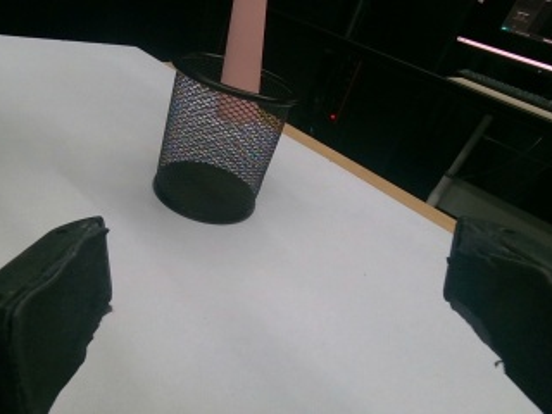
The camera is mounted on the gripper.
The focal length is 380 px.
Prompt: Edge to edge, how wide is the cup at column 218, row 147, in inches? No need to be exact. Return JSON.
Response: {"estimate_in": 3}

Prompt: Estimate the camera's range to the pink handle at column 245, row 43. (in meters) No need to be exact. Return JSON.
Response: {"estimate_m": 0.23}

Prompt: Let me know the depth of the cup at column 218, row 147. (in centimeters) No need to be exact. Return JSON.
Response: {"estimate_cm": 24}

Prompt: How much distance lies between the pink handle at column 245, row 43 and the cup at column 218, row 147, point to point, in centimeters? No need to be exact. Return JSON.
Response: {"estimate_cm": 7}

